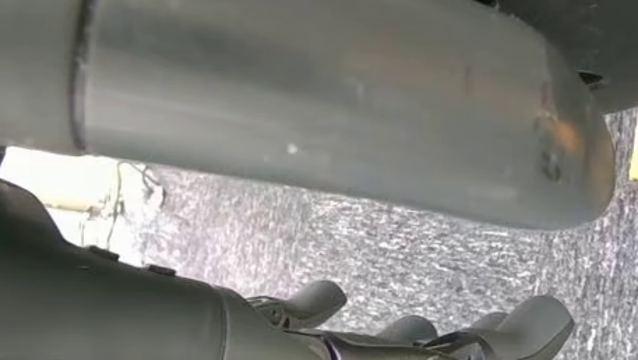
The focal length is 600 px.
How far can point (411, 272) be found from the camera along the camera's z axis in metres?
0.796

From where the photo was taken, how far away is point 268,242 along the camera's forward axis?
106.9 centimetres

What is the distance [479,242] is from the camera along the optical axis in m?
0.718

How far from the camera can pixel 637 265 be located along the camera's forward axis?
562 mm

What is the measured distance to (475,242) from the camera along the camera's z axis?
0.723 meters

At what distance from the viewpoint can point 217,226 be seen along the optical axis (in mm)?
1205

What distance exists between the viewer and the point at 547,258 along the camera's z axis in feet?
2.104

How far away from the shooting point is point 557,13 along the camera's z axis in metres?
0.087

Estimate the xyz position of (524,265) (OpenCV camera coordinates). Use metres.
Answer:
(0.236, 0.099, 0.665)

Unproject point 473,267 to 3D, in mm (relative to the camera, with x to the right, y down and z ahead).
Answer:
(190, 107, 718)

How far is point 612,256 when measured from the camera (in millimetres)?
584
